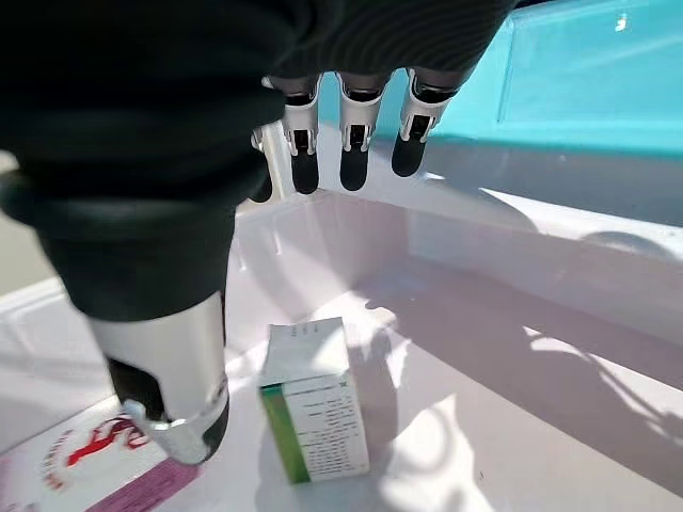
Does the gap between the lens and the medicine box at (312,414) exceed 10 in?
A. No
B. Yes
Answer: A
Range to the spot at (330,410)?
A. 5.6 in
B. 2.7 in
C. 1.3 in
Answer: A
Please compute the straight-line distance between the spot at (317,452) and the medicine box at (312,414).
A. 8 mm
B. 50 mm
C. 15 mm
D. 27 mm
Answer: D
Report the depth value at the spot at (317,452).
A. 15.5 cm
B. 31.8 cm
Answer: A
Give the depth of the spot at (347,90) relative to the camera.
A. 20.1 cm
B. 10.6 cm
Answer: B
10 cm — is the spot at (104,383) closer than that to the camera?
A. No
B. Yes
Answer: A
